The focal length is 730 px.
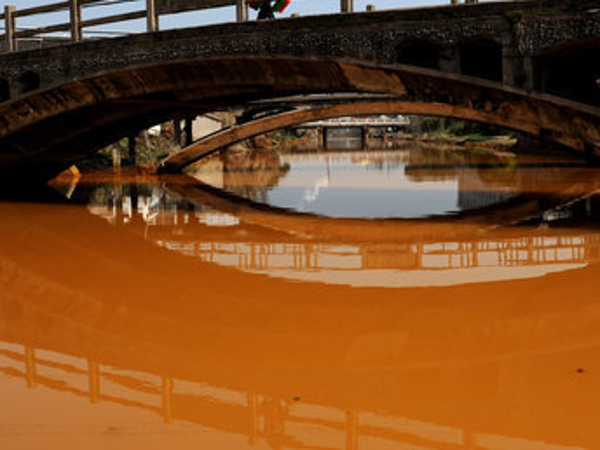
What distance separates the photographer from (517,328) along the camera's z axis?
6025 millimetres

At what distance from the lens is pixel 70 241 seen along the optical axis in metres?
11.2

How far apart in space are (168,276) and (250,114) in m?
16.6

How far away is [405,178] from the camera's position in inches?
911

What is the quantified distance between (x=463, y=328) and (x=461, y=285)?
1.77 metres

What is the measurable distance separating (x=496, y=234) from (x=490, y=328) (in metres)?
5.36

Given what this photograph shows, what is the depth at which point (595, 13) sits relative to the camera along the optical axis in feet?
33.7

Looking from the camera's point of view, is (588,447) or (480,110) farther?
(480,110)

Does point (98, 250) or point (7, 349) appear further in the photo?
point (98, 250)

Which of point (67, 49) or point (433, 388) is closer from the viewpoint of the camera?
point (433, 388)

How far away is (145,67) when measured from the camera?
1416cm

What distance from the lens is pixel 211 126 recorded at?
39.3 metres

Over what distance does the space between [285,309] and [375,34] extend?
6575mm

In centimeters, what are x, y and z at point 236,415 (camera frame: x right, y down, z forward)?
(-37, 110, 425)

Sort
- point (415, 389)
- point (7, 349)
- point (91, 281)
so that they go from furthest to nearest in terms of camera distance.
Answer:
point (91, 281)
point (7, 349)
point (415, 389)

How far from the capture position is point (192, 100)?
17.1 m

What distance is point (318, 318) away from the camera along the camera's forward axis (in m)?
6.53

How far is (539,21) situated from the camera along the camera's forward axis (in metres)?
10.7

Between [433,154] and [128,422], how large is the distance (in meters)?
34.1

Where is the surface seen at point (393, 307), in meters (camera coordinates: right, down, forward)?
(0.88, 0.78, 6.88)

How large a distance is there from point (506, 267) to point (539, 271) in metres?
0.41

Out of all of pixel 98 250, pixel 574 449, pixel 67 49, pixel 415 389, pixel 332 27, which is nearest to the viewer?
pixel 574 449

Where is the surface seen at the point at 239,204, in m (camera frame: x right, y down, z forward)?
(-1.39, -0.47, 16.88)
